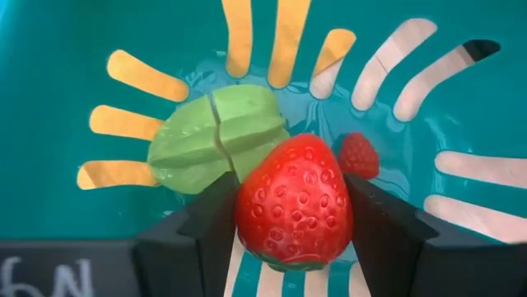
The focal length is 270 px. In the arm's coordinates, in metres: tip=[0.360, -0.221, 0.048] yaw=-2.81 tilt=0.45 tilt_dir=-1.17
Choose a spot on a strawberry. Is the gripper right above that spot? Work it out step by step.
Strawberry: pixel (296, 203)
Where the gripper would land: (287, 194)
Offset right in the image ≈ 0.002 m
Offset up in the image ≈ -0.002 m
Image right, in the arm's axes = (cos(yaw), sin(yaw)) = (cos(-2.81), sin(-2.81)) = (-0.946, -0.326)
Image up, in the arm's axes = (-sin(yaw), cos(yaw)) = (0.326, -0.946)
Move = offset right × image right + offset up × image up = 0.002 × (-0.946, -0.326) + (-0.002) × (0.326, -0.946) = (-0.003, 0.001) m
New position = tip + move = (0.360, -0.221) + (-0.003, 0.001) = (0.357, -0.220) m
Length of the move = √((-0.003)² + 0.001²) = 0.003 m
Lined up (within 0.02 m)? 0.003 < 0.02, so yes
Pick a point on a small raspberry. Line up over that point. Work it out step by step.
Small raspberry: pixel (356, 154)
Where the gripper would land: (287, 194)
Offset right in the image ≈ 0.042 m
Offset up in the image ≈ 0.018 m
Image right, in the arm's axes = (cos(yaw), sin(yaw)) = (cos(-2.81), sin(-2.81)) = (-0.946, -0.326)
Image up, in the arm's axes = (-sin(yaw), cos(yaw)) = (0.326, -0.946)
Move = offset right × image right + offset up × image up = 0.042 × (-0.946, -0.326) + 0.018 × (0.326, -0.946) = (-0.034, -0.031) m
New position = tip + move = (0.360, -0.221) + (-0.034, -0.031) = (0.326, -0.252) m
Length of the move = √((-0.034)² + (-0.031)²) = 0.046 m
Already lined up (within 0.02 m)? 0.046 ≥ 0.02, so no
